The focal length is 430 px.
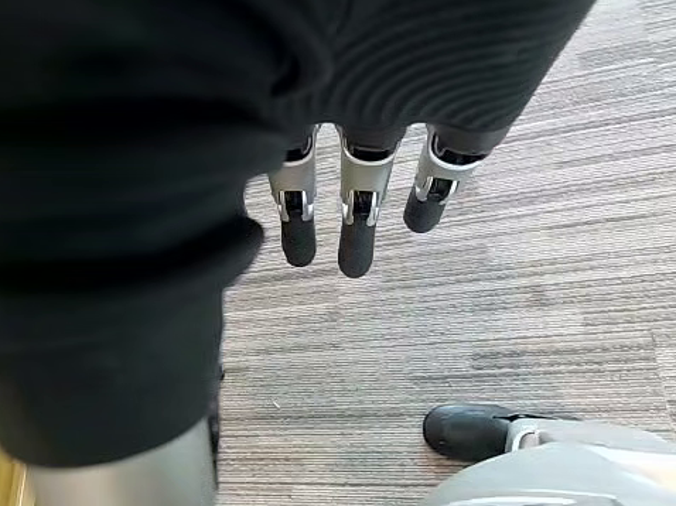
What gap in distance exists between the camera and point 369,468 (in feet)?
1.709

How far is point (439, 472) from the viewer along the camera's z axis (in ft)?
1.647

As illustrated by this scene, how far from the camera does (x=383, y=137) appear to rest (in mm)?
115

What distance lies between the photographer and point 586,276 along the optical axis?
0.527m

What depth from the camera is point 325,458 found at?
538mm

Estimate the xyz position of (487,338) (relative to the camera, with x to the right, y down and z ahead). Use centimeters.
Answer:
(18.7, 10.8, 53.5)

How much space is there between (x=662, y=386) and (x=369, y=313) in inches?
13.42

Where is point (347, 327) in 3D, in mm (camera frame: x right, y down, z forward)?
(12, 103, 586)

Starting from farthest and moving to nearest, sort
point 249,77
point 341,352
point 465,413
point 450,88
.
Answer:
point 341,352 → point 465,413 → point 450,88 → point 249,77

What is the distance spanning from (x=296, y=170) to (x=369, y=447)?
49.0 cm

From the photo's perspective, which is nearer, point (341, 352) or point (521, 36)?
point (521, 36)

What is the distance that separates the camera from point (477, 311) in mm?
547

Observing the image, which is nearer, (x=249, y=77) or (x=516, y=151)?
(x=249, y=77)

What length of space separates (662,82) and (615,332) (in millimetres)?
341

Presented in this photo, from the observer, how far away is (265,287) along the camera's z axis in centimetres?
63.9

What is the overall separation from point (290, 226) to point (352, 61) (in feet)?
0.304

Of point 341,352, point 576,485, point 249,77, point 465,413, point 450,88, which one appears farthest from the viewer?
point 341,352

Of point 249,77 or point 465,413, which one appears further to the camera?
point 465,413

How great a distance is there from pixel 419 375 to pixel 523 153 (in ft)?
1.098

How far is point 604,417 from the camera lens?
1.564 feet

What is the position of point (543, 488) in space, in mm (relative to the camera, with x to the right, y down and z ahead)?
(75, 86, 153)

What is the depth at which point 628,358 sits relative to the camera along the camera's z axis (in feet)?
1.603

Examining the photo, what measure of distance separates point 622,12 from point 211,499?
0.798m
